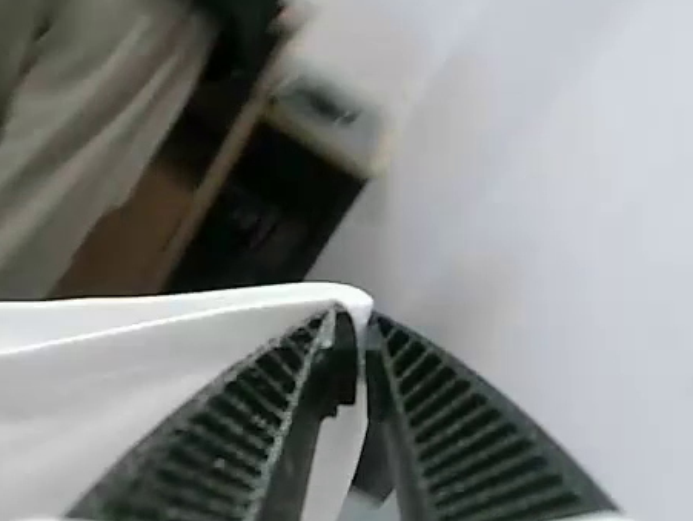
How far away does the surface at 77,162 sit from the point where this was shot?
The camera is 31.2 in from the surface at 77,162.
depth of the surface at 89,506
About 3.5 in from the camera.
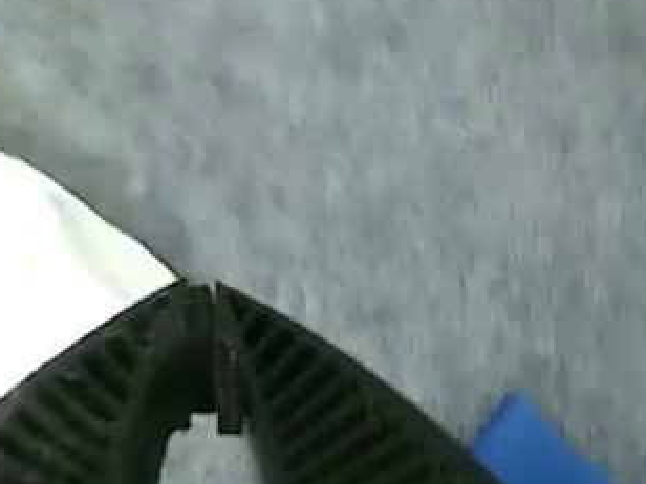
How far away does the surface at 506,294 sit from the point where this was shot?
The camera is 11.6 in from the surface at 506,294.
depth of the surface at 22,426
About 4.0 in from the camera.
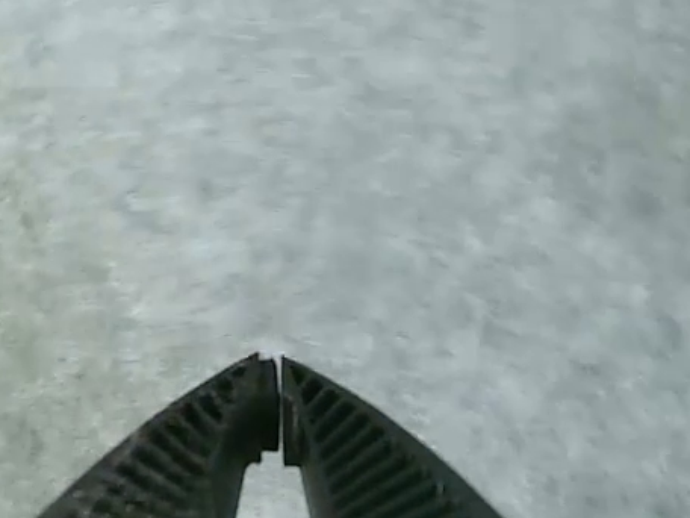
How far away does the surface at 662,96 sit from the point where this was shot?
The camera is 9.6 in from the surface at 662,96.
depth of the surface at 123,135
About 10.4 in from the camera.
